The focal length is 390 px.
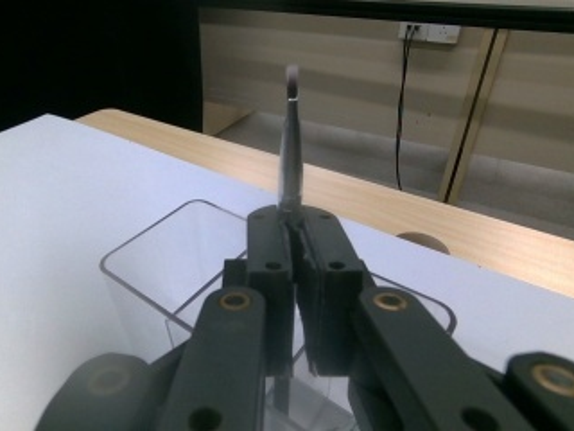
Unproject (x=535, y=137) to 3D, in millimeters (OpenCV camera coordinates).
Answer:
(747, -236, 1239)

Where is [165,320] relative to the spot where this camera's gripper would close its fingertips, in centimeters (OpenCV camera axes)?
(-4.3, 3.0, 2.5)

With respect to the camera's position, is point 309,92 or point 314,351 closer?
point 314,351

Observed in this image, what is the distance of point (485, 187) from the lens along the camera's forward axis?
150.0 cm

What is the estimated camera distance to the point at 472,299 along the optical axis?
0.276 meters

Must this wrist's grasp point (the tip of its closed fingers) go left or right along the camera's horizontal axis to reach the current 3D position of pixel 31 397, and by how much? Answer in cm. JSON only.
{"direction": "left", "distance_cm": 14.5}

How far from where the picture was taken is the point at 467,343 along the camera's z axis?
9.68 inches

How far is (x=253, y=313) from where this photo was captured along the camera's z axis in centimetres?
6.7

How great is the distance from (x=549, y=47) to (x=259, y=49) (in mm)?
918

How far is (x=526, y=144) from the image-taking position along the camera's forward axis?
1.261 metres

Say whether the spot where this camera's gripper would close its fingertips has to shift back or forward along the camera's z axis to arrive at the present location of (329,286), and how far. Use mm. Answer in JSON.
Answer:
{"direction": "back", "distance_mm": 35}

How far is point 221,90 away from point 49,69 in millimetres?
758

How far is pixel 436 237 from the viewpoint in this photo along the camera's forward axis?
0.360 metres

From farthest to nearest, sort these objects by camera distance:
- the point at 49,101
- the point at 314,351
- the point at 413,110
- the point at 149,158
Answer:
the point at 413,110
the point at 49,101
the point at 149,158
the point at 314,351

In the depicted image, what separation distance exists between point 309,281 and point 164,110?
140.8 cm

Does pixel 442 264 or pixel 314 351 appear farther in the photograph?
pixel 442 264

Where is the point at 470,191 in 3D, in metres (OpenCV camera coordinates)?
(0.686, -0.091, 1.523)

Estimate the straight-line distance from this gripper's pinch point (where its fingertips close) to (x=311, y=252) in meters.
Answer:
0.026

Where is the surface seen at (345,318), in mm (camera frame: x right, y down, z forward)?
(11, 21, 79)

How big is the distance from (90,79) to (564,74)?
1.373 metres

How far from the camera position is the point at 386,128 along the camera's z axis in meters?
1.423

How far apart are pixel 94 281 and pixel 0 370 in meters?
0.081

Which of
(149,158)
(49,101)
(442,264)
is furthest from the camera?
(49,101)

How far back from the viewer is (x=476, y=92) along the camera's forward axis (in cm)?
124.3

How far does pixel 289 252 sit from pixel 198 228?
0.379 feet

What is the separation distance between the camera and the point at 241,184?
395 millimetres

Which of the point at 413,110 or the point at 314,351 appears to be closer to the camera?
the point at 314,351
